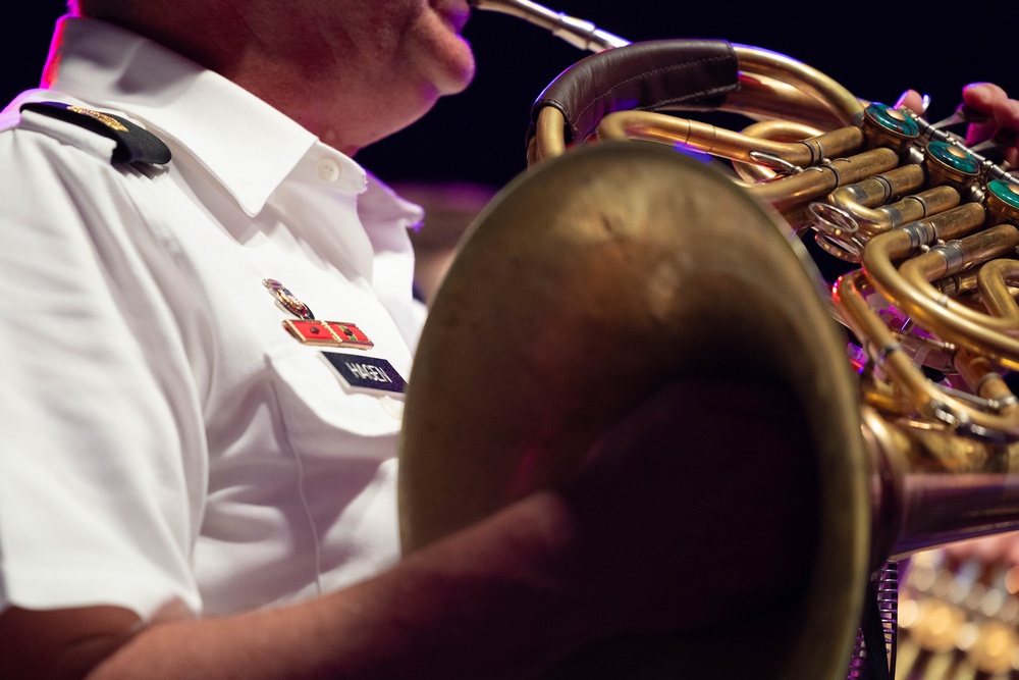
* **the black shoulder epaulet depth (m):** 0.957
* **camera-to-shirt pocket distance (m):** 0.941
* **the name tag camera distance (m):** 0.996
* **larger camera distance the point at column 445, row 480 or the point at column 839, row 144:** point at column 839, row 144
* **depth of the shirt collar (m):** 1.071
